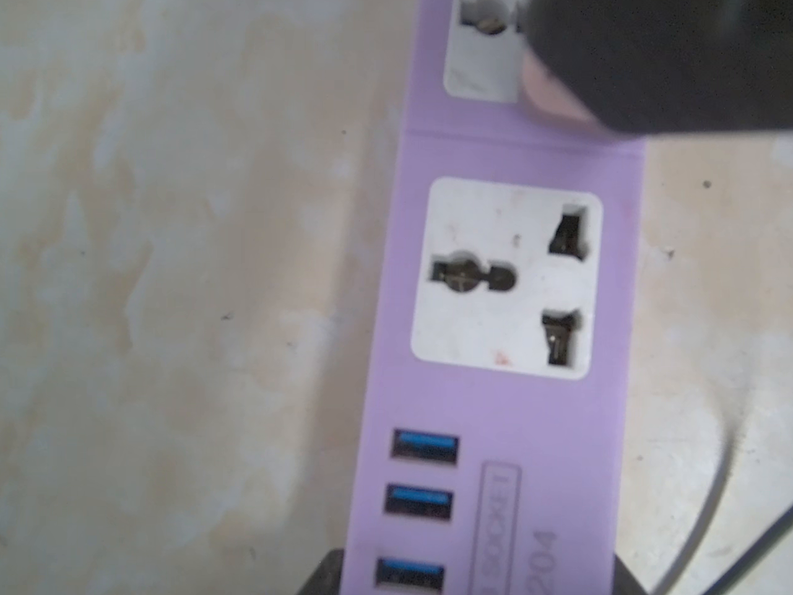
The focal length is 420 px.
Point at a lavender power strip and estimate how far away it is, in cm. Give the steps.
Position in the image: (482, 528)
Endpoints: (379, 298), (631, 318)
Size in pixels = √((631 - 379)² + (318 - 298)²) = 253 px
Physical size ≈ 4.3 cm
Distance from the camera = focal length × physical size / size in pixels = 420 × 4.3 / 253 = 7.1 cm
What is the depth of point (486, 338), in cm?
7.1
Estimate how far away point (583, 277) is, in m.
0.071
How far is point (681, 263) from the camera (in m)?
0.101
